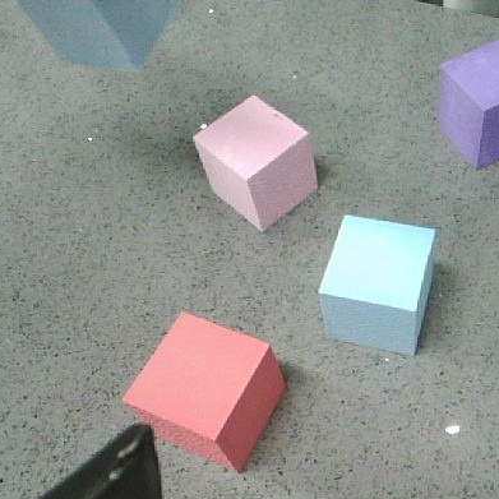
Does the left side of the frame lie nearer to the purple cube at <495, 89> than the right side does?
no
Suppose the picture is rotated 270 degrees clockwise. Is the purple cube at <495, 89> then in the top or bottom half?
top
